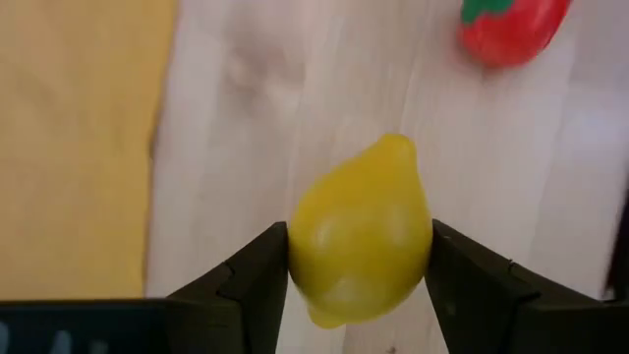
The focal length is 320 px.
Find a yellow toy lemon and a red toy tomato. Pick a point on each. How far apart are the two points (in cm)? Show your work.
Yellow toy lemon: pixel (361, 231), depth ≈ 8.4 cm
Red toy tomato: pixel (511, 28), depth ≈ 13.6 cm
Offset in the image plane ≈ 10.8 cm
Depth offset = 13.6 − 8.4 = 5.2 cm
Distance = √(offset in the image plane² + depth offset²) = √(10.8² + 5.2²) = 12.0 cm
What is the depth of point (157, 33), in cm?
15.5
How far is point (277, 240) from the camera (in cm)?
8.6
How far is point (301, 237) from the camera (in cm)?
8.9
